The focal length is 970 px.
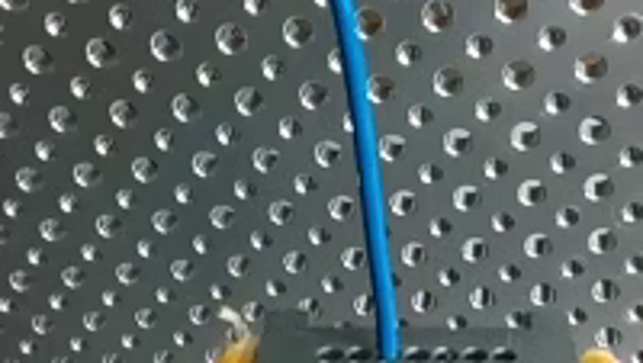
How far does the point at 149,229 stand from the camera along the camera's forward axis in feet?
1.07

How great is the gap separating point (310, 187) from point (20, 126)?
92mm

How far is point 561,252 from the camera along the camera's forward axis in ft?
0.99

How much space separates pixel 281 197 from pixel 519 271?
81 millimetres

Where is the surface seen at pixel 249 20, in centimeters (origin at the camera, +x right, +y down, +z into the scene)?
(-2.0, -4.5, 27.9)

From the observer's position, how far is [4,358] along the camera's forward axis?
0.37 m

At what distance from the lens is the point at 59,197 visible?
326mm

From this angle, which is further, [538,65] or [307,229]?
[307,229]

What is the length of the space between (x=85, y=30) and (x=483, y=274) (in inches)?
5.64

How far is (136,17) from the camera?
0.28 meters

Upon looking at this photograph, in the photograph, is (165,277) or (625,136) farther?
(165,277)

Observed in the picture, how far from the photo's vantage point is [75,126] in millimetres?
311

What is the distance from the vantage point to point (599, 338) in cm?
32.1

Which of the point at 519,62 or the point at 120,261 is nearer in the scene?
the point at 519,62

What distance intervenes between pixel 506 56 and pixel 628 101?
0.04m

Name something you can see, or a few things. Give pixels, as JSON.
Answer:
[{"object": "blue cable", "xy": [355, 94]}]

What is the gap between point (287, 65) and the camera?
0.28 meters

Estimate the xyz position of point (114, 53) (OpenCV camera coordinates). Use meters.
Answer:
(-0.061, -0.038, 0.296)
